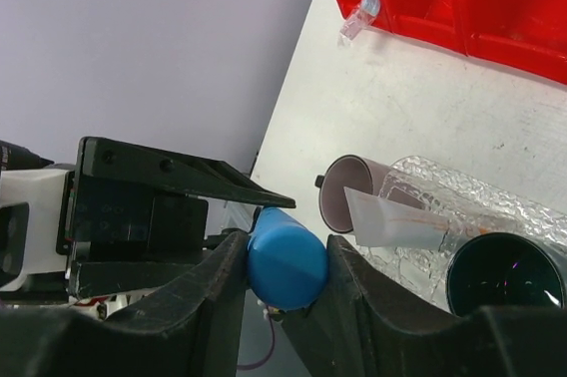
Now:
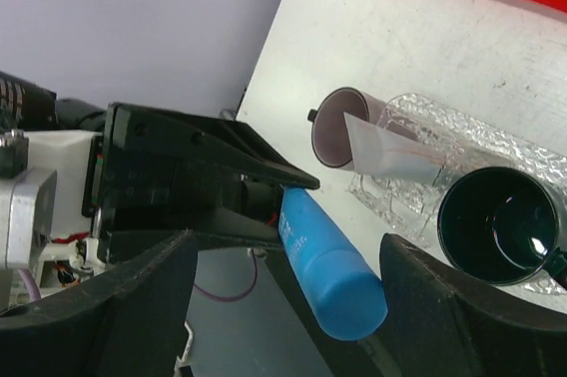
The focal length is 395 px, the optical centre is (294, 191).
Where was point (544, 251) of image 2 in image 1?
hidden
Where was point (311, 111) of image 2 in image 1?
[319, 177]
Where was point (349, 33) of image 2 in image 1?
[352, 100]
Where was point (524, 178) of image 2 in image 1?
[526, 244]
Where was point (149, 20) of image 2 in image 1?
[165, 96]
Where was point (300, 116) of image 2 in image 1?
[309, 181]
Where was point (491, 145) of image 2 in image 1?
[496, 205]
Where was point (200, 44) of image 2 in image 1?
[212, 114]
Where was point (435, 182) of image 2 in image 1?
[440, 248]
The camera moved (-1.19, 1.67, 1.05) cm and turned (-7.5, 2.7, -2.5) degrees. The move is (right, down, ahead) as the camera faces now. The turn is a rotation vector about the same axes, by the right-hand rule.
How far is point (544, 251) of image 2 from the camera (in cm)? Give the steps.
Same point in image 1: hidden, so can't triangulate
Estimated depth ≈ 32.6 cm
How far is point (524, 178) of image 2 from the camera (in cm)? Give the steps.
Same point in image 1: (526, 244)
Lens distortion: small
With the camera's turn undone = (526, 244) rotated by (7.5, -2.7, 2.5) degrees = (498, 201)
Shift in x = 498 − 524 = -26 px
Pixels from centre = 498 − 294 = 204 px
Depth = (focal length × move right − pixels from centre × move ahead) ÷ shift = (395 × (-1.19) − 204 × 1.05) ÷ (-26) = (-470.05 − 214.2) ÷ (-26) = -684.25 ÷ (-26) = 26.3 cm
